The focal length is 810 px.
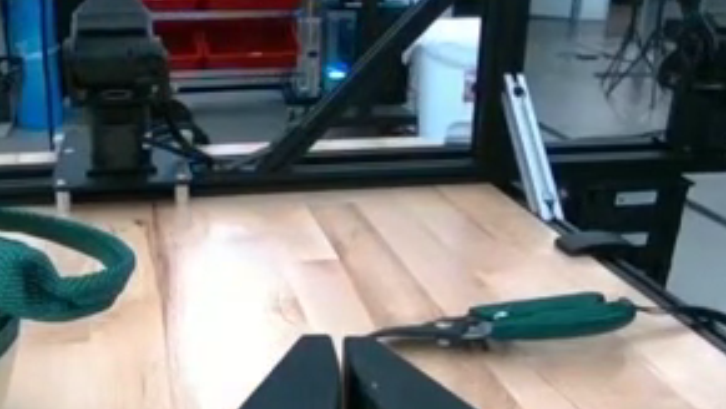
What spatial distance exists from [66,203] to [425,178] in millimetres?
343

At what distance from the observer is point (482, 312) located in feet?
1.656

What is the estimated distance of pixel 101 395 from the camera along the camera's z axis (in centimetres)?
42.7

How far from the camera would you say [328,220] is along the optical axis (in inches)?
27.68

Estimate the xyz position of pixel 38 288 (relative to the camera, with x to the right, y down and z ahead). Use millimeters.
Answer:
(-99, 25, 235)

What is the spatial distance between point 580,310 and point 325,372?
441mm

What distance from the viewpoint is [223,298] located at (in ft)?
1.814

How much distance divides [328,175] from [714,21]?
14.23 inches

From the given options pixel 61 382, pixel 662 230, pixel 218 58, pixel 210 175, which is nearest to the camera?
pixel 61 382

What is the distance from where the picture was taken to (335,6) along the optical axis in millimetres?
3257

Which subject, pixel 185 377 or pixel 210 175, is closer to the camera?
pixel 185 377

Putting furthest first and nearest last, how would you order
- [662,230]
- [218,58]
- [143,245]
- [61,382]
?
[218,58] > [662,230] > [143,245] > [61,382]

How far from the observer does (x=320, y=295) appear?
0.562 metres

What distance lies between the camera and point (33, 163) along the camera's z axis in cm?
72.4

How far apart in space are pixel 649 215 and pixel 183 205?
46.3cm

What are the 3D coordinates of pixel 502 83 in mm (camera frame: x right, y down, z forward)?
(127, -111, 777)

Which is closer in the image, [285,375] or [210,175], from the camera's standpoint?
[285,375]

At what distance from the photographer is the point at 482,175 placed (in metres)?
0.816

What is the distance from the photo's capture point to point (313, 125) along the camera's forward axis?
0.790 metres

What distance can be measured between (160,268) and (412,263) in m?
0.192

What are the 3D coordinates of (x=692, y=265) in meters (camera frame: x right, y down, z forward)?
(0.952, 0.183, 2.477)

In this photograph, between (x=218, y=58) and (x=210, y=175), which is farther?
(x=218, y=58)

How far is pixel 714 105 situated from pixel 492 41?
0.718 feet
